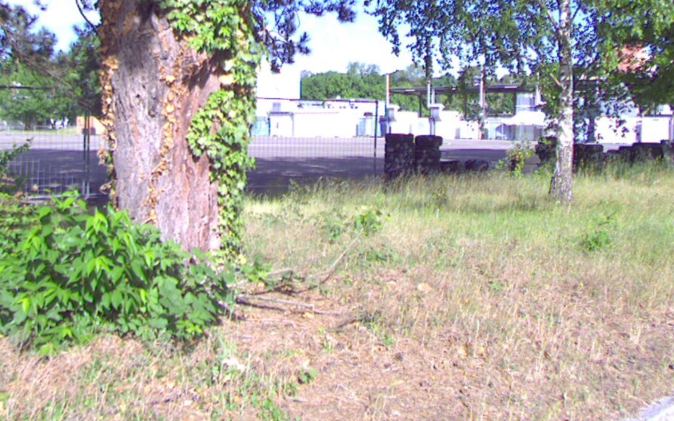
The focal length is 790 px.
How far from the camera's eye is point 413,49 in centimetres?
1383

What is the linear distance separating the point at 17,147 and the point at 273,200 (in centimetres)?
362

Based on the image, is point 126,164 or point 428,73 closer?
point 126,164

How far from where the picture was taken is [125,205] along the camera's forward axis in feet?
15.3

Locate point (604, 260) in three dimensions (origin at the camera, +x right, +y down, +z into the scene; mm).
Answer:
(2281, 400, 7323)

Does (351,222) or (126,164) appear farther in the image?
(351,222)

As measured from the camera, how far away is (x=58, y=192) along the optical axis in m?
4.52

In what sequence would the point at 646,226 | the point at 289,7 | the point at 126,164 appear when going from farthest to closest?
the point at 289,7 > the point at 646,226 > the point at 126,164

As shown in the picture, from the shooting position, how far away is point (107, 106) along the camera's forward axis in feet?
15.6

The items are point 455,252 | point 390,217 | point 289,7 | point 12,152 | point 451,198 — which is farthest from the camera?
point 289,7

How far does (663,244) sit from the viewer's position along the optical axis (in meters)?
7.65

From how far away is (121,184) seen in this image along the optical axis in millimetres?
4598

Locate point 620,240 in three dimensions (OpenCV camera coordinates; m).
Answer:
(2.64, 0.25, 7.97)

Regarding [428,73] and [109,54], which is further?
[428,73]

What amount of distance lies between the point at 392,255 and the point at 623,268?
193 cm

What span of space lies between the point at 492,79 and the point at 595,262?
6227 mm

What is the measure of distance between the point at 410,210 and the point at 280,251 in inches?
168

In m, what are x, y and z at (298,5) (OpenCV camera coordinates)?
(-0.60, -3.09, 12.26)

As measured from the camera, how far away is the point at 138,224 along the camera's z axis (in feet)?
14.1

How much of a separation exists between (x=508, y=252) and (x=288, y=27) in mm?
6217

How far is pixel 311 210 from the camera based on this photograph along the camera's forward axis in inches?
413

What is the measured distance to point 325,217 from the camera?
29.2ft

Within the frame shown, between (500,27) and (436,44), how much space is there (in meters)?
1.53
